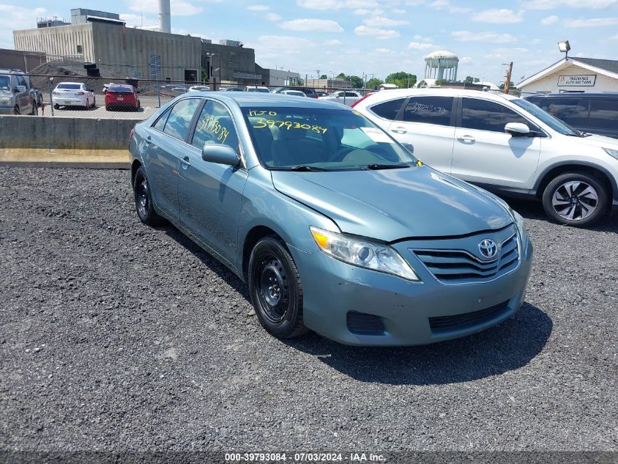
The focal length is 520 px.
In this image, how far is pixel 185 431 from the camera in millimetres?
2734

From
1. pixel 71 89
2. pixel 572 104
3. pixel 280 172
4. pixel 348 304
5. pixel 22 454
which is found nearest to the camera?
pixel 22 454

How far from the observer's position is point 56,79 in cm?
3530

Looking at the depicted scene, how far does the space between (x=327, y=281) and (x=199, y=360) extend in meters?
1.03

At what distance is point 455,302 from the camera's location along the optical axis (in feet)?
10.4

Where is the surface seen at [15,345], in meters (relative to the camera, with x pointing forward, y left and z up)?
(3.49, 1.96, -0.76)

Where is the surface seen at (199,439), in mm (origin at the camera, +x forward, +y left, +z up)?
(2679, 561, -1062)

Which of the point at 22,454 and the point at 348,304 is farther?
the point at 348,304

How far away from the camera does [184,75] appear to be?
63145mm

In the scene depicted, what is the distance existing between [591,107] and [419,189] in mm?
7128

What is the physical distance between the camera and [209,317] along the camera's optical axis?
13.2ft

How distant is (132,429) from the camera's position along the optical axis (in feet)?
8.94

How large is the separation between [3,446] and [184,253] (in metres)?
2.91

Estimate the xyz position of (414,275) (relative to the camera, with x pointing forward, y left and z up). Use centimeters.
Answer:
(310, -63, -26)

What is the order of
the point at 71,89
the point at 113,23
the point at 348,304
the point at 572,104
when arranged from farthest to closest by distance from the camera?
the point at 113,23 > the point at 71,89 > the point at 572,104 > the point at 348,304

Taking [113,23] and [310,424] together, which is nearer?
[310,424]

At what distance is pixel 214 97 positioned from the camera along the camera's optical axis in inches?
191

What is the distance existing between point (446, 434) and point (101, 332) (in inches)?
95.0

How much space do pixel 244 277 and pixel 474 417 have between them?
74.9 inches

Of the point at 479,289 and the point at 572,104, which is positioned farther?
the point at 572,104

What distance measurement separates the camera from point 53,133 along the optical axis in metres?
9.65

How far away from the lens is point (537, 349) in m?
3.73

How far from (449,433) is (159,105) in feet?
45.9
